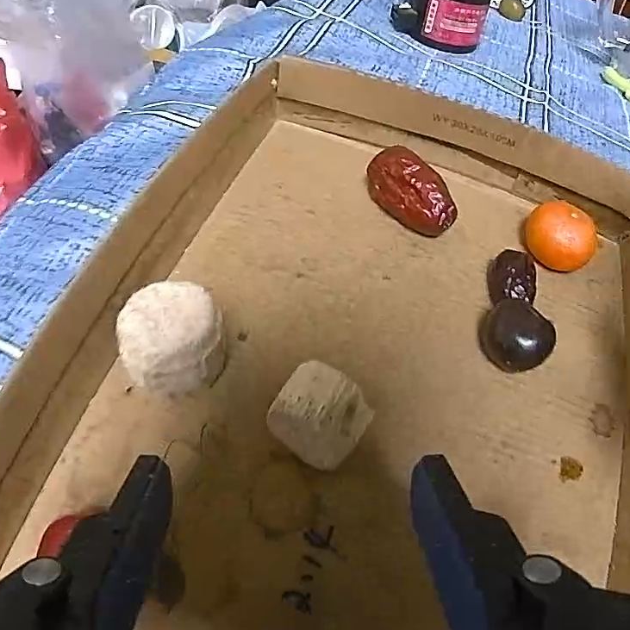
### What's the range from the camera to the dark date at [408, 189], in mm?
Depth: 211 millimetres.

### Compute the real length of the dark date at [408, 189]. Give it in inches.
Best guess, 1.7 inches.

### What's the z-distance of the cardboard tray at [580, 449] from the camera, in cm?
Somewhere near 17.3 centimetres.

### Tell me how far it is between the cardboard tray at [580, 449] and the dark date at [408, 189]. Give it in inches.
Best guess: 4.9 inches.

